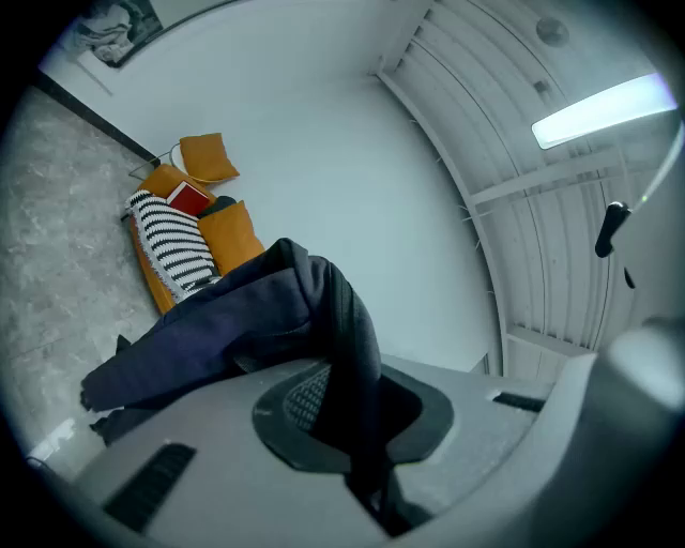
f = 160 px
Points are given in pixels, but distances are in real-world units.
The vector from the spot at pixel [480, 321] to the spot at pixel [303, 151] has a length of 2.99 m.
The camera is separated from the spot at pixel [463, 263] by 1.70 m.
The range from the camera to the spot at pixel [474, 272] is 1.75 m.
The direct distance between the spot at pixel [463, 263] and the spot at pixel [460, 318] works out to 0.69 m.
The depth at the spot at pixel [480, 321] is 1.85 m.
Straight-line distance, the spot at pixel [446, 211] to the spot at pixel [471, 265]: 0.76 m.
